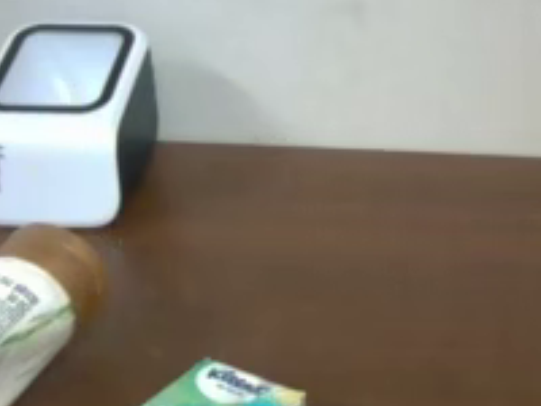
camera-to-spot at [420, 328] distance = 427 mm.
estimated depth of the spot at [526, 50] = 580 mm.
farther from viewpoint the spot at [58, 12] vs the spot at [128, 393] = The spot at [58, 12].
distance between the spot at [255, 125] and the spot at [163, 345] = 252 mm.
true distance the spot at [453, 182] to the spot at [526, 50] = 103 mm.
